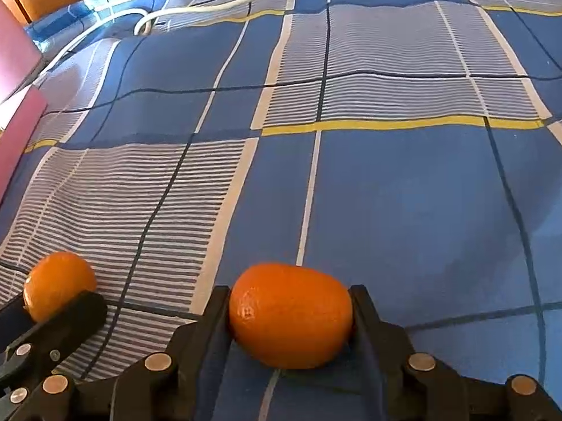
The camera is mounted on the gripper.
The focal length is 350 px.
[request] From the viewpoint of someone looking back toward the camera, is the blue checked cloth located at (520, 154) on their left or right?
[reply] Left
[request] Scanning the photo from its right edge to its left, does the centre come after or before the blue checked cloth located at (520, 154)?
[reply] After
